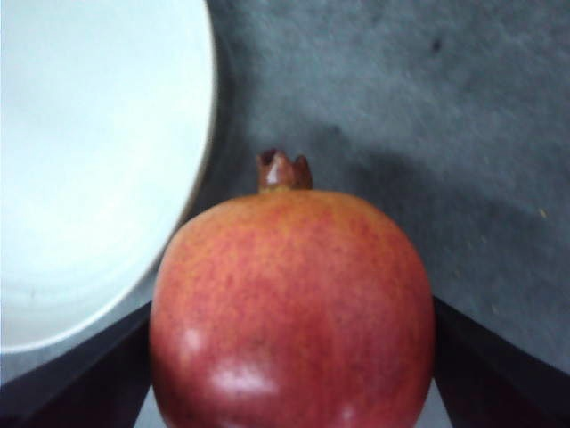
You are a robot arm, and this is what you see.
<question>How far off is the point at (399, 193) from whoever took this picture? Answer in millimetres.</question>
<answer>143</answer>
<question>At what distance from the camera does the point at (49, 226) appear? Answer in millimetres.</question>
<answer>180</answer>
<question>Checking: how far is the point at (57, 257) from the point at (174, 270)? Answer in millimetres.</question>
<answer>117</answer>
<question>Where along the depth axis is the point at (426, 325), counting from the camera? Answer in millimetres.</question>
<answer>91</answer>
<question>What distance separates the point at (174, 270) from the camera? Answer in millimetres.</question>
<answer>91</answer>
